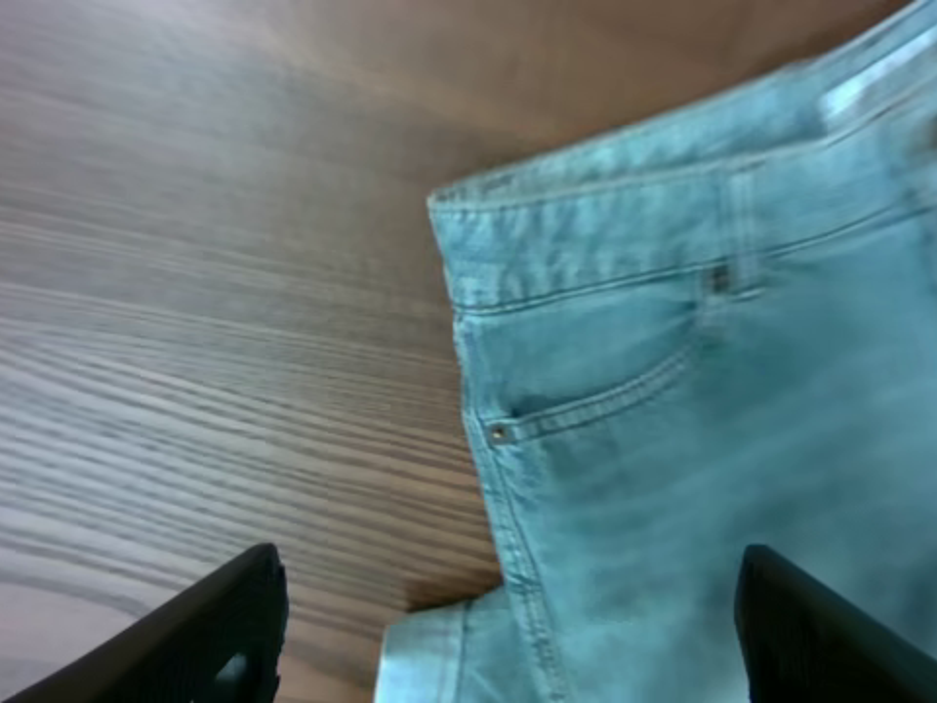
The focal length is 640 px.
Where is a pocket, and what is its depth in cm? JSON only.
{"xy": [569, 358], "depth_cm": 26.2}
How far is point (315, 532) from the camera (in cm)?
27.6
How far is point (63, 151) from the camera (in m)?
0.223
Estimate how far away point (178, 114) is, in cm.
22.3
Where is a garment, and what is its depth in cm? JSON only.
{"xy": [795, 291], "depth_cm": 26.2}
